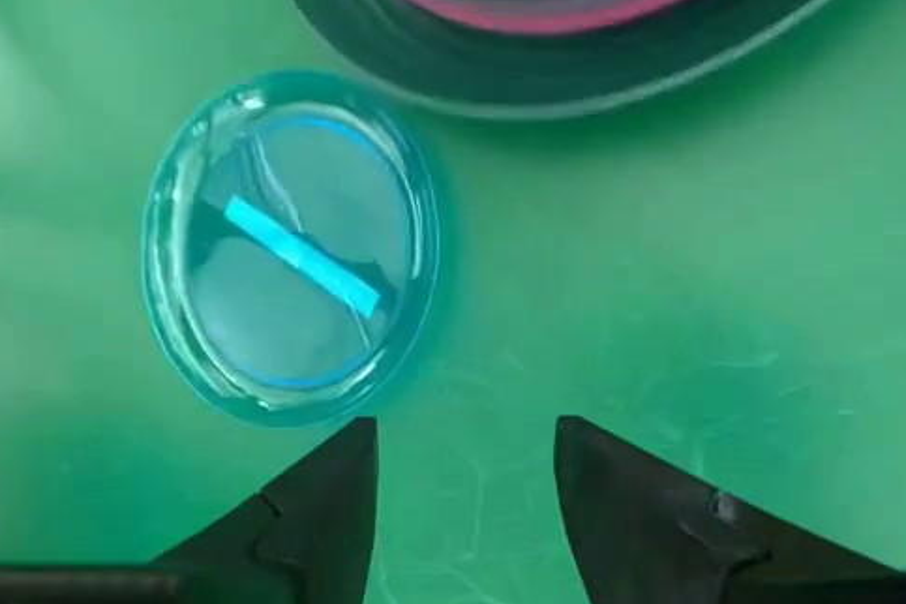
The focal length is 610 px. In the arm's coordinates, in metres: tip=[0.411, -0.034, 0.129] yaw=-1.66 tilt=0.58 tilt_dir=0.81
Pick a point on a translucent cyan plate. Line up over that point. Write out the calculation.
Translucent cyan plate: at (293, 246)
Spot straight below the gripper: (597, 380)
Error right in the image ~ -0.137 m
Error up in the image ~ 0.058 m
Image right, in the arm's axes = (cos(yaw), sin(yaw)) = (cos(-1.66), sin(-1.66)) = (-0.089, -0.996)
Image up, in the arm's axes = (-sin(yaw), cos(yaw)) = (0.996, -0.089)
Move = error right * image right + error up * image up = -0.137 * (-0.089, -0.996) + 0.058 * (0.996, -0.089) = (0.070, 0.131) m
New position = tip + move = (0.411, -0.034) + (0.070, 0.131) = (0.481, 0.097) m
Distance to move = sqrt(0.070**2 + 0.131**2) = 0.149 m
Lined up before the move (within 0.02 m)? 0.149 >= 0.02, so no
